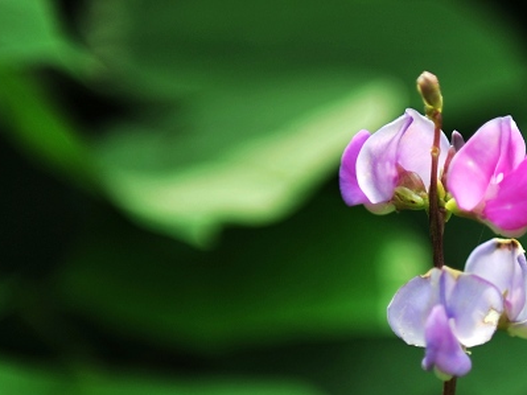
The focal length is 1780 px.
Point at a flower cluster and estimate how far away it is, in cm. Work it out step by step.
Position in the image: (472, 194)
Endpoints: (414, 110), (495, 329)
Size in the image = sqrt((495 - 414)**2 + (329 - 110)**2) = 233 px
Actual size ~ 3.3 cm
Depth = focal length * actual size / size in the image = 1780 * 3.3 / 233 = 25.2 cm
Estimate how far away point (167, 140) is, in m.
0.450
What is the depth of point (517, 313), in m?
0.253
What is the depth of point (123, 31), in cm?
49.3
